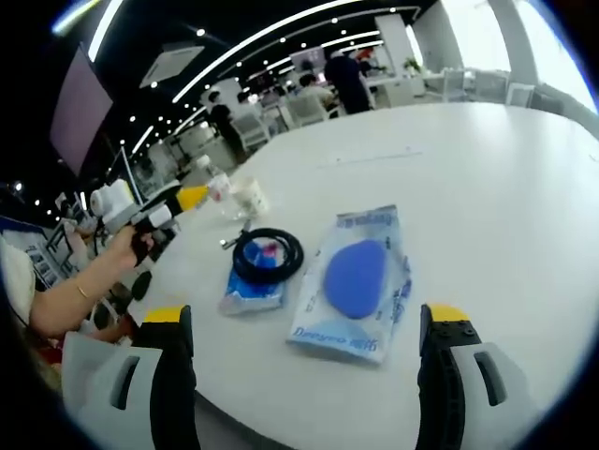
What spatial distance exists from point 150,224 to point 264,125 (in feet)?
9.276

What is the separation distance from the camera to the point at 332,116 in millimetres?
2323

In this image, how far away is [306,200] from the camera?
1.413 feet

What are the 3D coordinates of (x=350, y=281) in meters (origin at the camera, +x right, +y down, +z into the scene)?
(0.055, 0.073, 0.226)

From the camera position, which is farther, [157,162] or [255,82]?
[157,162]

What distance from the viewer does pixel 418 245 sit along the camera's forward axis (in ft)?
0.772

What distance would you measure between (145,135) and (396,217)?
5.663 metres

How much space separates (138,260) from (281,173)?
1.550 ft

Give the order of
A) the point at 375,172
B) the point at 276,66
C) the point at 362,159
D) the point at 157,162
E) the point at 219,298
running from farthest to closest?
1. the point at 276,66
2. the point at 157,162
3. the point at 362,159
4. the point at 375,172
5. the point at 219,298

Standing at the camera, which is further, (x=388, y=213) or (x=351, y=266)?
(x=388, y=213)

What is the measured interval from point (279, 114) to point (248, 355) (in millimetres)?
3782

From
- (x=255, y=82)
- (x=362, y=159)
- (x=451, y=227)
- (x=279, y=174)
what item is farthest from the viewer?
(x=255, y=82)

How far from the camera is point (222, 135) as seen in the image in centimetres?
318.3

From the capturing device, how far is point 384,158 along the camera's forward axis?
44.9 centimetres

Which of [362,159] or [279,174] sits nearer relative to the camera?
[362,159]

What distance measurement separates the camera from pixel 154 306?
0.338m

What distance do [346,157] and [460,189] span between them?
322mm

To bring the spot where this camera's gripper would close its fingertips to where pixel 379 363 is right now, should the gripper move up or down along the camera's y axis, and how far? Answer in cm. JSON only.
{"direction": "down", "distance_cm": 7.6}

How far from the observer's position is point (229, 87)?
420.1 centimetres

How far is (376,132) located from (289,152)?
351 millimetres

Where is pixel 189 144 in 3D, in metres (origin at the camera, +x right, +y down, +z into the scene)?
(-2.950, -1.944, 4.223)

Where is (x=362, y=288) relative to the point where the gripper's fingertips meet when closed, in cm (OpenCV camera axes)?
(5.6, 2.3, 8.7)

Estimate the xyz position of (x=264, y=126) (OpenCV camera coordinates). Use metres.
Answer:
(-0.588, -1.390, 2.653)

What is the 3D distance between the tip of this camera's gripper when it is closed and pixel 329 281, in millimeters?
113

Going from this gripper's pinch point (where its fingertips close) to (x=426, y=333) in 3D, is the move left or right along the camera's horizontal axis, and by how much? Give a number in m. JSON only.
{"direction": "right", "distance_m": 0.050}

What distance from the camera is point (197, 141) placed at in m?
4.250

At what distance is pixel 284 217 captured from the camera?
1.337 feet
